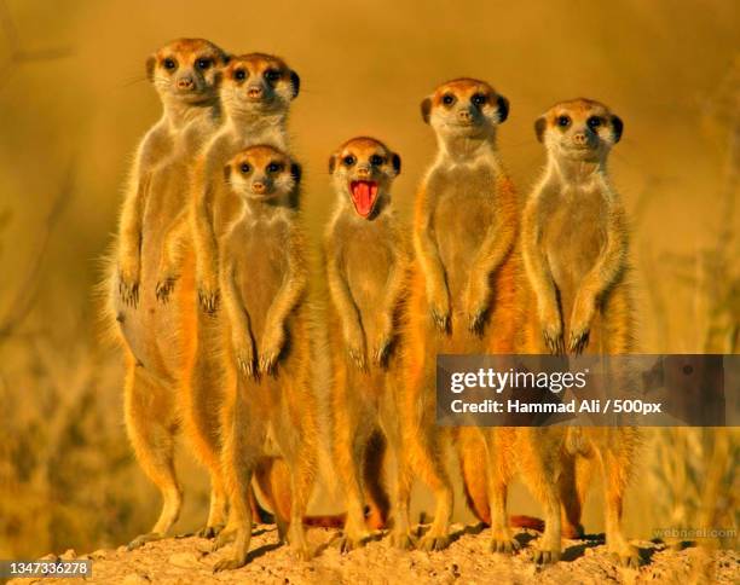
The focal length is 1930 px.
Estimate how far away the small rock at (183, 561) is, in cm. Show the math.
Edge pixels: (170, 557), (200, 563)
Physical size ~ 12.2 cm
Size in the image = sqrt((200 - 170)**2 + (563 - 557)**2) = 31 px
Depth = focal length * physical size / size in the image = 1930 * 12.2 / 31 = 759.5 cm
